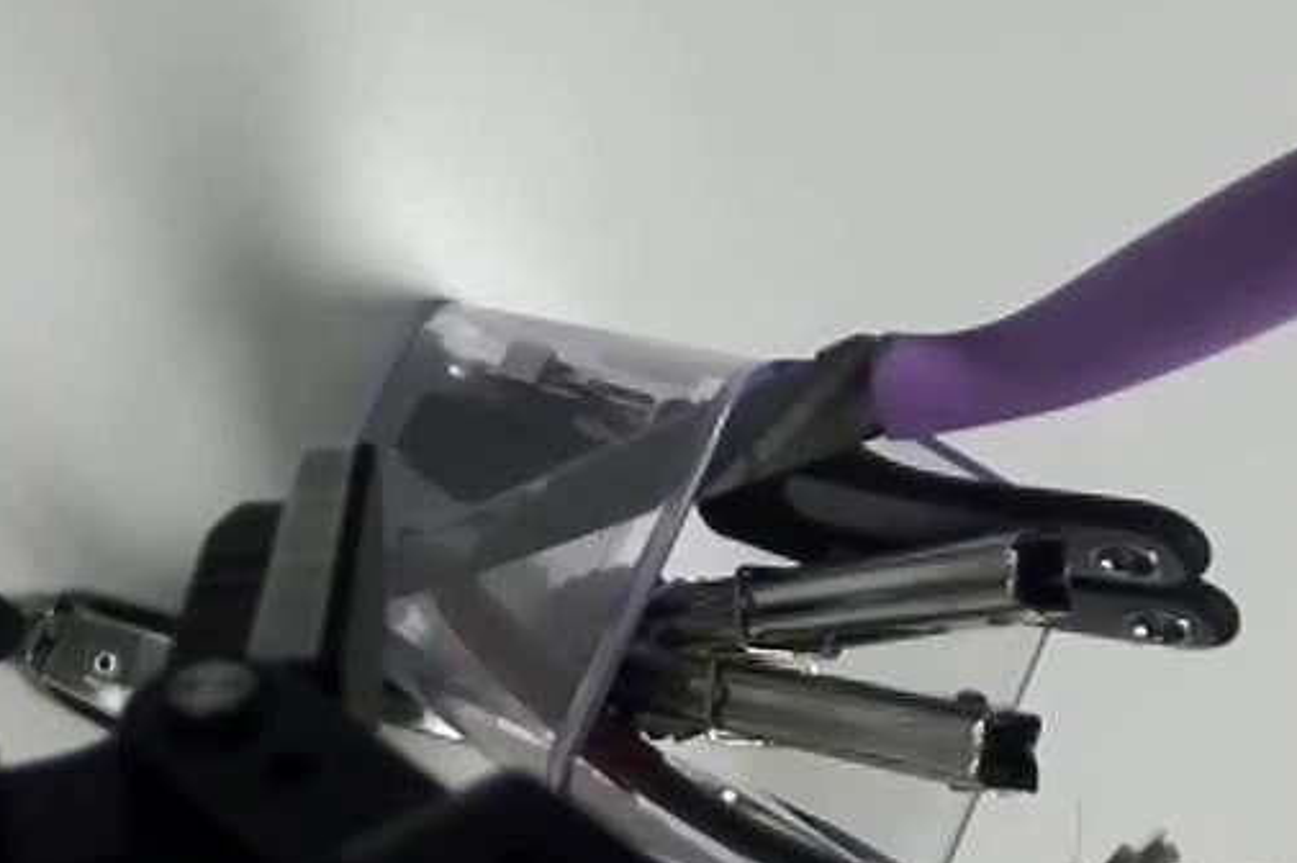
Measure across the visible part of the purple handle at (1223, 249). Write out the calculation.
Physical span ≈ 2.4 cm
Edges: (1201, 202), (1263, 332)
Span in pixels = √((1263 - 1201)² + (332 - 202)²) = 144 px
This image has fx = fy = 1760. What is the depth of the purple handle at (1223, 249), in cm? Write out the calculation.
Depth = focal length · physical span / span in pixels = 1760 · 2.4 / 144 = 29.3 cm
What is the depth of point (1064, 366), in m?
0.325
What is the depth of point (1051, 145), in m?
0.594
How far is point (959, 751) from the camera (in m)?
0.360
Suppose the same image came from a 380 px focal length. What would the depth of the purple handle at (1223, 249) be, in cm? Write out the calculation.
Depth = focal length · physical span / span in pixels = 380 · 2.4 / 144 = 6.3 cm
